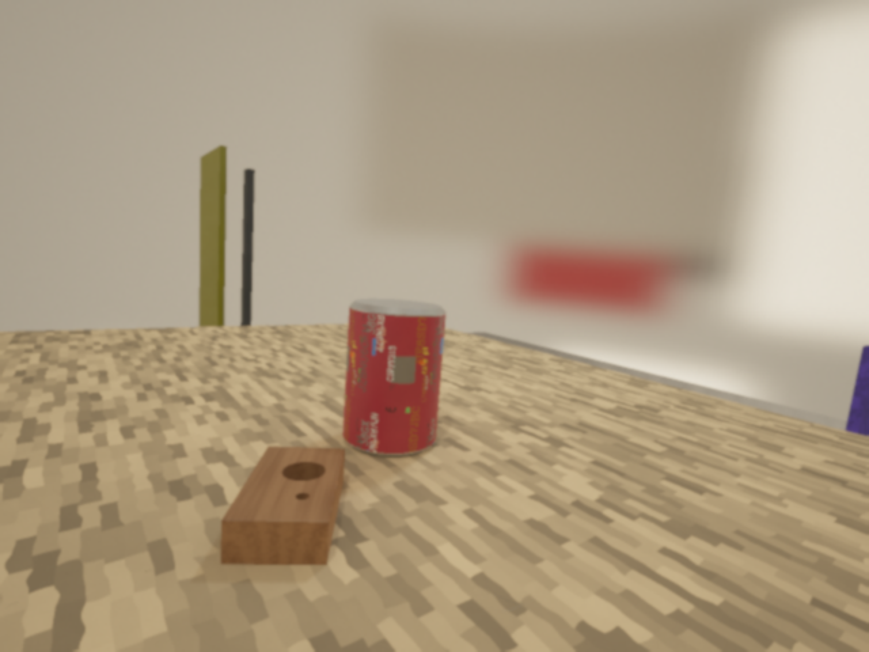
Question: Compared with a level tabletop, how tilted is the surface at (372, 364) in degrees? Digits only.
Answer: 90

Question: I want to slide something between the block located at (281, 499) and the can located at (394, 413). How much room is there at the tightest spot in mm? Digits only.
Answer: 39

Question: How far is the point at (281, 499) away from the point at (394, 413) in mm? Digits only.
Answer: 113

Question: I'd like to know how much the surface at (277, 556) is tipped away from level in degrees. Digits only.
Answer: 90

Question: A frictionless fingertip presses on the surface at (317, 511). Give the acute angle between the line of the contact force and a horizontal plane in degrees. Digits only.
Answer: 90

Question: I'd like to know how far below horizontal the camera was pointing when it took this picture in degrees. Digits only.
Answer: 8

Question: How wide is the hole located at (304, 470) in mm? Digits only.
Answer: 24

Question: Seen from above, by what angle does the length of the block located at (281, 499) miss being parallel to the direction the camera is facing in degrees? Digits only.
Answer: 6

